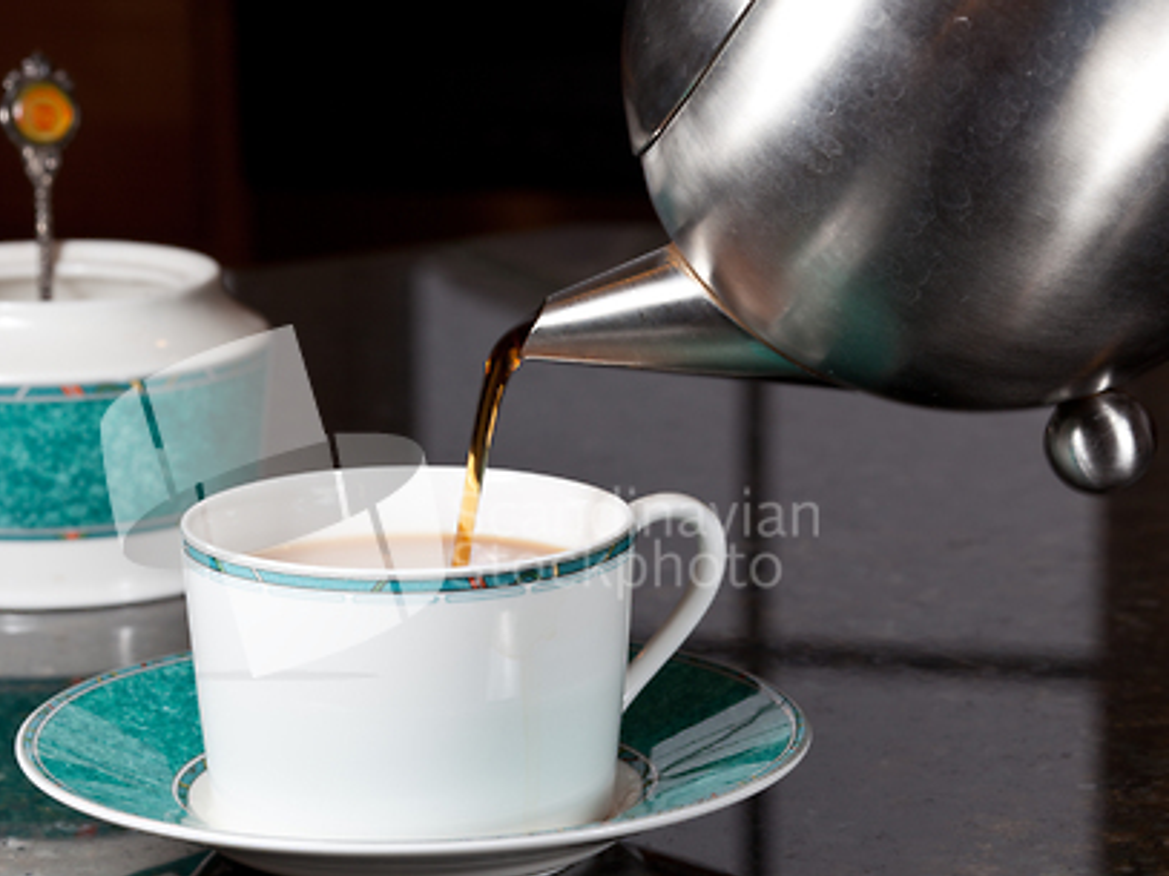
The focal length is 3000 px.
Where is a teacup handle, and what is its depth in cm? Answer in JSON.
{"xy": [693, 593], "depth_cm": 61.2}
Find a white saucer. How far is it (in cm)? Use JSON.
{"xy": [656, 776], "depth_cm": 60.2}
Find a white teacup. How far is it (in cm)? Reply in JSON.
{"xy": [423, 653], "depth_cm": 55.1}
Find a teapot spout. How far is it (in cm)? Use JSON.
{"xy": [653, 325], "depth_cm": 58.5}
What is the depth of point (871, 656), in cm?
72.0
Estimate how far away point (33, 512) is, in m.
0.75
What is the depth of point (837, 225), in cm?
53.5
